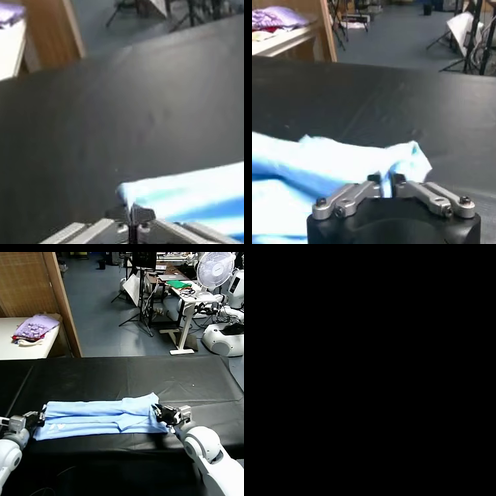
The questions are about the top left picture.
<question>I want to know how far pixel (82, 165) is from the camera. In cm, please. Answer in JSON.</question>
<answer>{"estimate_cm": 33.8}</answer>
<question>Say the depth of pixel (168, 132). In cm, please. Answer in JSON.</question>
<answer>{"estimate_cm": 35.5}</answer>
<question>When you look at this picture and think about how far things are from the camera, which would you say is nearer, pixel (67, 175) or pixel (181, 12)? Answer in JSON.</question>
<answer>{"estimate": "pixel (67, 175)"}</answer>
<question>What distance separates pixel (207, 97) from the camera? In cm, please. Answer in JSON.</question>
<answer>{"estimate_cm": 39.4}</answer>
<question>Pixel (75, 215) is less than 11 cm from camera, true? Answer in JSON.</question>
<answer>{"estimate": false}</answer>
